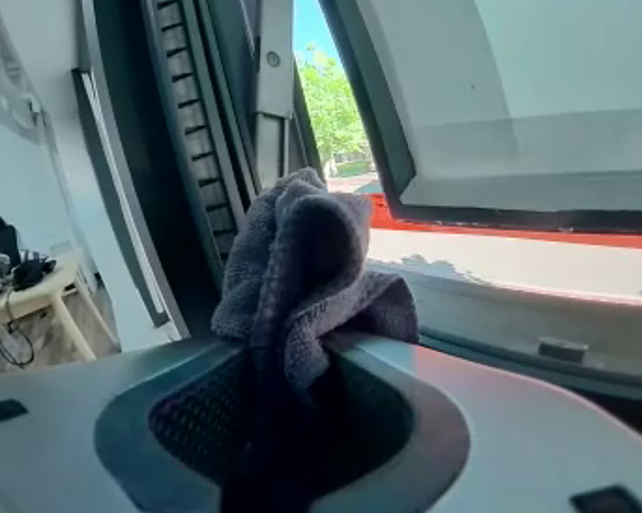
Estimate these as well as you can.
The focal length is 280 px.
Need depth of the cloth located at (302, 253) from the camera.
88mm or so.

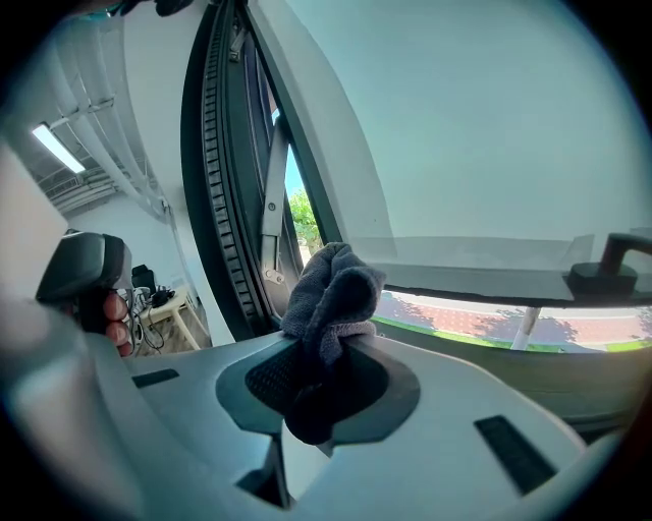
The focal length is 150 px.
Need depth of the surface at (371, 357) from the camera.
64mm or so.

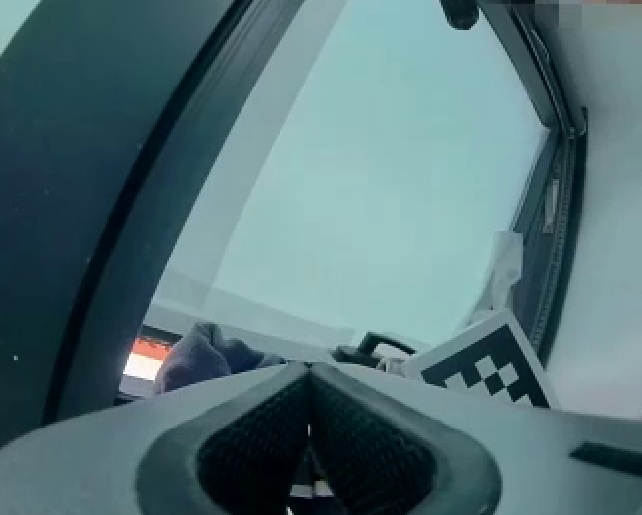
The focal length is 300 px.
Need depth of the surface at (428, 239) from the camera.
571mm or so.

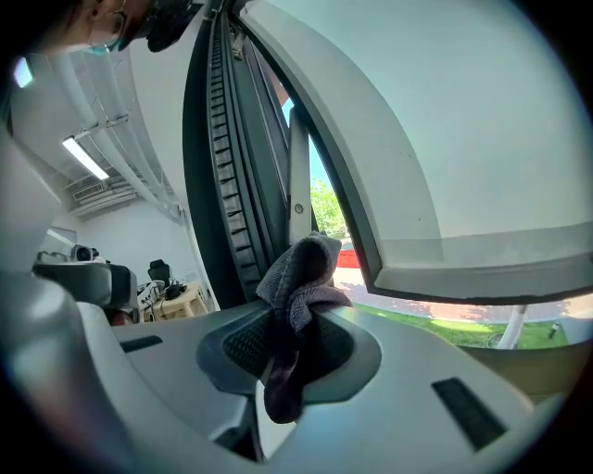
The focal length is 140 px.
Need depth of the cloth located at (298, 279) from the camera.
84mm or so.

